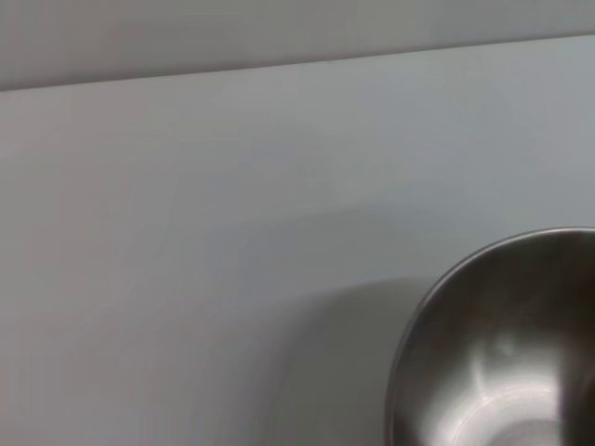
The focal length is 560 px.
What's the camera depth reading for the spot at <169, 258>?
352 mm

What's the camera depth reading for the spot at <537, 344>?
299 mm

How far is the spot at <423, 130> from where the picture was taken?
430 mm

How far away does the spot at <179, 170> sit from the point where this was shot?
393 mm

camera distance: the spot at <190, 177> less than the spot at <77, 340>? True or false?
False

what depth is the spot at <58, 362> at
310 mm

What is the direct line distance between the spot at <58, 362> and the spot at <179, 170>?
148 mm

